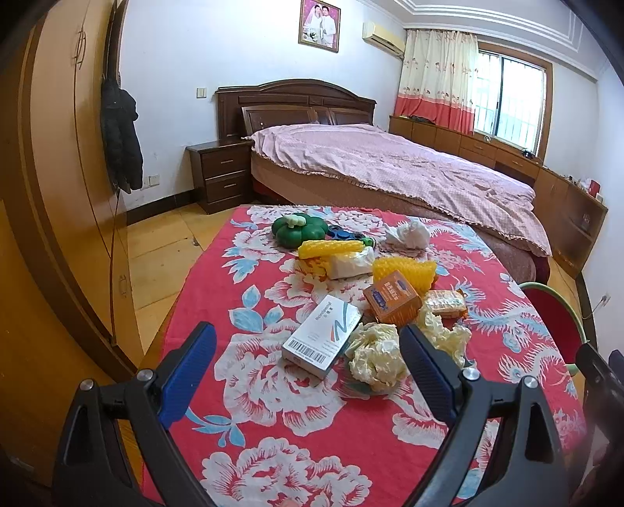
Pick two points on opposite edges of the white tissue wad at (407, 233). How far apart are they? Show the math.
Actual size ≈ 4.6 cm
Opposite edges: (407, 249), (408, 222)
Size in the image = √((408 - 407)² + (249 - 222)²) = 27 px
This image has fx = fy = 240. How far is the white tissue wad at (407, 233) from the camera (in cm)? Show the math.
Distance from the camera = focal length × actual size / size in the image = 240 × 4.6 / 27 = 40.9 cm
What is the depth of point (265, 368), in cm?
21.6
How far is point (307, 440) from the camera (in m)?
0.158
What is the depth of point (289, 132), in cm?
173.3
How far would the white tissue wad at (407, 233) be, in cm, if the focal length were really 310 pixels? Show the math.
Distance from the camera = focal length × actual size / size in the image = 310 × 4.6 / 27 = 52.8 cm
